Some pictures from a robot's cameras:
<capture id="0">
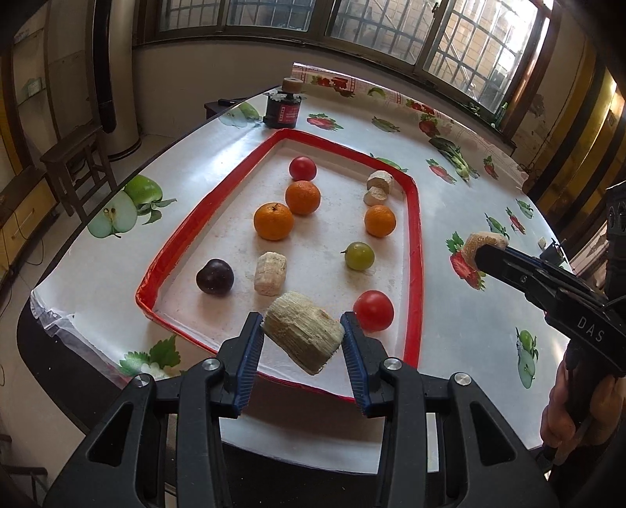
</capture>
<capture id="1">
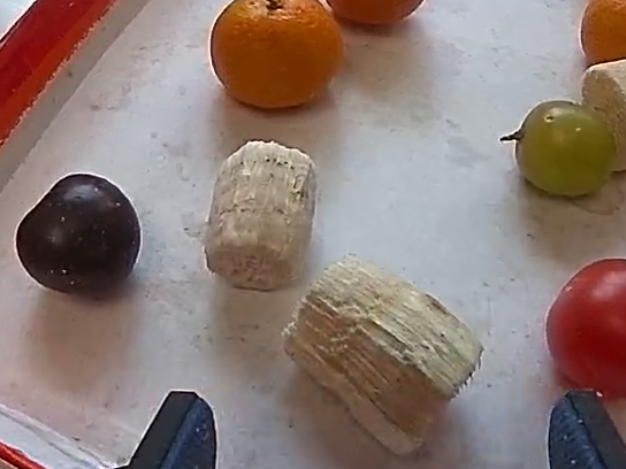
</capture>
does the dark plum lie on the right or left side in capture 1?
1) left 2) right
1
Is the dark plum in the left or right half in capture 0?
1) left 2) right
1
